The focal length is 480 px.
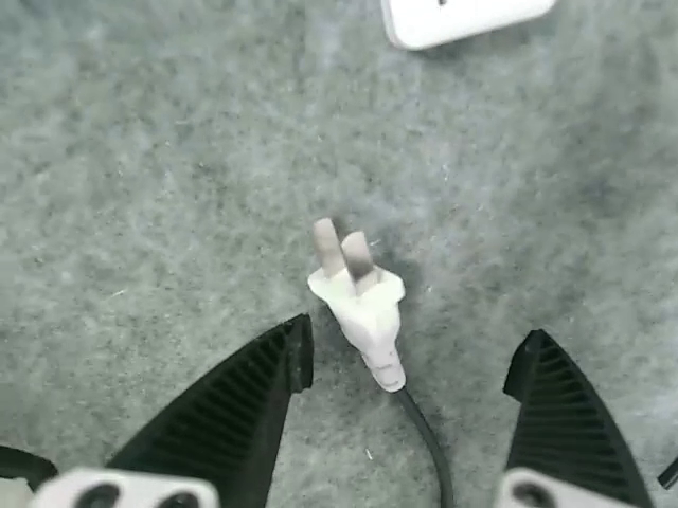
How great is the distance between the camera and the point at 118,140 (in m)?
0.11

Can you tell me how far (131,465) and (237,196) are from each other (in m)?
0.06

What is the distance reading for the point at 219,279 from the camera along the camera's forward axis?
0.12 meters

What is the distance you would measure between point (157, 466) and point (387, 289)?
2.42 inches

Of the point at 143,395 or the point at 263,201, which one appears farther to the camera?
the point at 143,395

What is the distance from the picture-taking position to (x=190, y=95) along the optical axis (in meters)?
0.11

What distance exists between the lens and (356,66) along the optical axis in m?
0.10

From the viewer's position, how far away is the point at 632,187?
11.9cm

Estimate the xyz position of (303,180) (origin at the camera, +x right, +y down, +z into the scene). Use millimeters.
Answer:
(-11, -18, 115)

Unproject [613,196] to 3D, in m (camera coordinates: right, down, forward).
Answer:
(0.066, -0.014, 0.120)

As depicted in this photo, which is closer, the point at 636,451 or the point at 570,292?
the point at 570,292

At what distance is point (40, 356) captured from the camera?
133 millimetres

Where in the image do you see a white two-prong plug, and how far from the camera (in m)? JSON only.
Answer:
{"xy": [360, 301], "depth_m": 0.116}

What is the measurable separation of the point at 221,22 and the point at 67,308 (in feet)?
0.27

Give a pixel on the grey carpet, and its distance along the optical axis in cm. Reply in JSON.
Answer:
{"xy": [159, 159], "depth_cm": 11.2}

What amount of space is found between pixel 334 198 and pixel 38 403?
0.11 metres

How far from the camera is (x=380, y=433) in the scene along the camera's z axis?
5.87 inches

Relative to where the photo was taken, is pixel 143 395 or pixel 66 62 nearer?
pixel 66 62

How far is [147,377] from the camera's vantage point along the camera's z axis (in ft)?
0.45
